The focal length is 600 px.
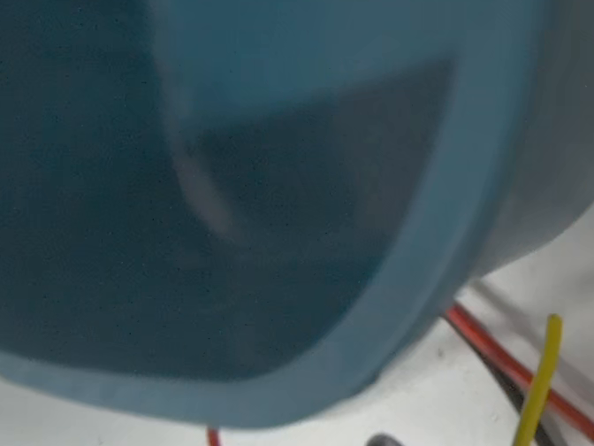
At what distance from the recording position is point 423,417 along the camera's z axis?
0.468ft

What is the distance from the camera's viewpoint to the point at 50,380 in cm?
11.6

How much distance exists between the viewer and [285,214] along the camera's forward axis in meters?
0.157

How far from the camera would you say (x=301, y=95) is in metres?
0.151

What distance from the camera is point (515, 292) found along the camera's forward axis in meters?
0.117

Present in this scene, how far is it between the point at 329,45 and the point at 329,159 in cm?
2.5

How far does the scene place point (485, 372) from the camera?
12.5cm

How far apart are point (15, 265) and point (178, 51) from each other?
68mm

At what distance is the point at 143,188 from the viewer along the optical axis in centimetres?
17.4

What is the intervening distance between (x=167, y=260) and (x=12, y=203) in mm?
36

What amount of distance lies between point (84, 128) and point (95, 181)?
1.3cm

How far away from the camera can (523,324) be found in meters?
0.117

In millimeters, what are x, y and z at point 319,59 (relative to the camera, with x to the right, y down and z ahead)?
(7, -36, 145)

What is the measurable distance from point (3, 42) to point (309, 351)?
12.8cm

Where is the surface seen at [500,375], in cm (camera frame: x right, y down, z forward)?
(4.5, 3.1, 12.2)

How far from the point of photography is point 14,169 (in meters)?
0.163

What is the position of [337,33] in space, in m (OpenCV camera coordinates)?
(0.011, -0.041, 0.140)
